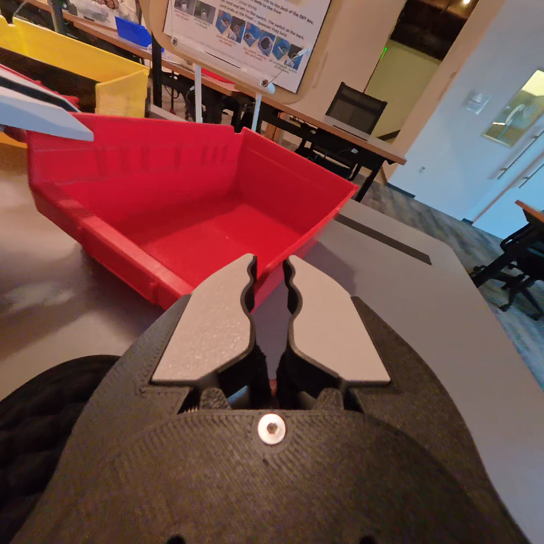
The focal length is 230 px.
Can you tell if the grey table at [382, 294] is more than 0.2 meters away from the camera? yes
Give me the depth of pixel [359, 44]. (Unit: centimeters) roughly 458 centimeters
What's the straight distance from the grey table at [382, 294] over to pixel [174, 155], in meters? roughly 0.34 meters
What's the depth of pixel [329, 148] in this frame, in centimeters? roughly 161 centimeters
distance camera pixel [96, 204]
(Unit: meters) roughly 0.23 meters
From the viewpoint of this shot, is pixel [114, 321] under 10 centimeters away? no
